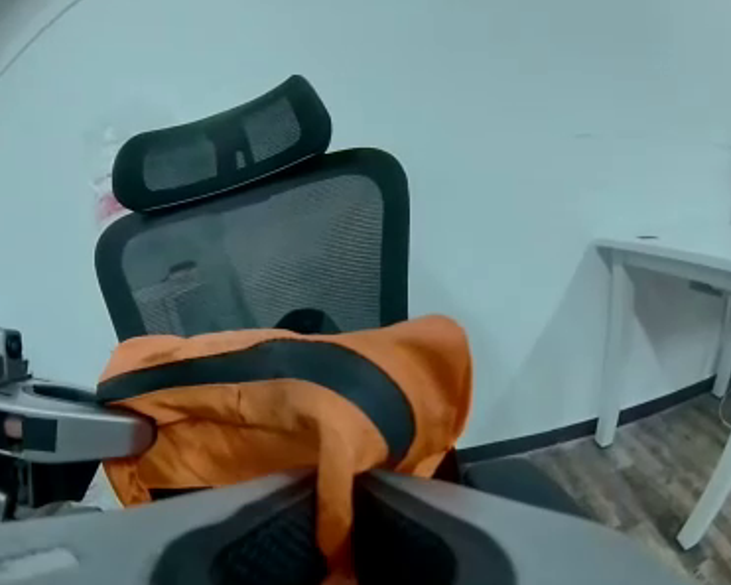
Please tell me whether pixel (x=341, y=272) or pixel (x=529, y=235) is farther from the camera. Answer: pixel (x=529, y=235)
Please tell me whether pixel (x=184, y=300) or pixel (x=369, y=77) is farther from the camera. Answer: pixel (x=369, y=77)
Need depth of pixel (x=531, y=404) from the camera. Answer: 97.1 cm
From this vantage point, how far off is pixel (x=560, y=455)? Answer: 96.0 cm
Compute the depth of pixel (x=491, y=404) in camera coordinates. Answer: 96.9 cm
